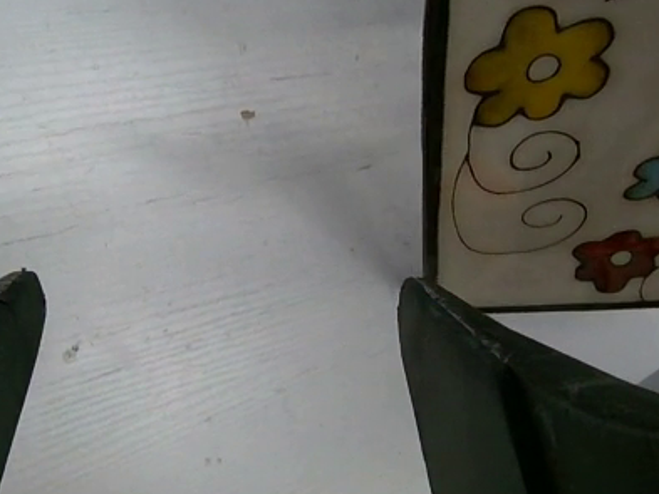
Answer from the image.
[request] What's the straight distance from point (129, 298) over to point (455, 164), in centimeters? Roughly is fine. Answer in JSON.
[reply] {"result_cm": 13}
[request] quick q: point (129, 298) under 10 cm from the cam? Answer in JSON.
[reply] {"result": false}
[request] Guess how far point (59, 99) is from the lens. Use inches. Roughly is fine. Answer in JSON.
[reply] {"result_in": 9}
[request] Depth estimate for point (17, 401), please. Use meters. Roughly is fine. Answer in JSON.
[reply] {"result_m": 0.13}
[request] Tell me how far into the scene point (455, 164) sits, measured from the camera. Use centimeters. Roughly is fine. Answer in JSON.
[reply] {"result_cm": 24}
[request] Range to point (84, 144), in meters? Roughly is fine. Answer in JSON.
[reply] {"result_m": 0.23}
